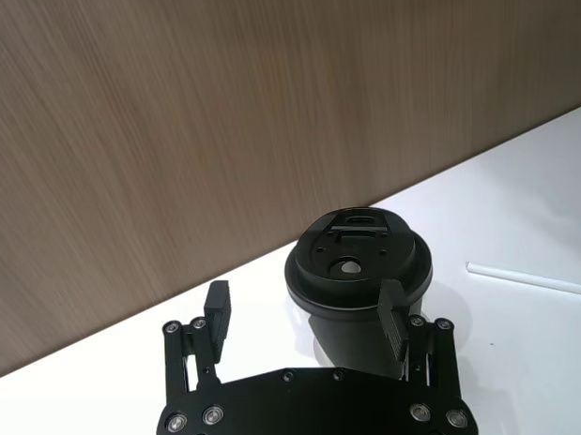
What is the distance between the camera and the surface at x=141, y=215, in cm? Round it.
Approx. 35 cm.
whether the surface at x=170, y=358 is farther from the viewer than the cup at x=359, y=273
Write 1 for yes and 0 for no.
0
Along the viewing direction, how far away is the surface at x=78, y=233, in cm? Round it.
Approx. 33 cm.
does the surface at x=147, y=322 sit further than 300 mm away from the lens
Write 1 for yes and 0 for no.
1
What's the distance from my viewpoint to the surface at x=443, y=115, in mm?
Approx. 467 mm.
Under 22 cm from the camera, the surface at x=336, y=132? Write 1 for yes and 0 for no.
0
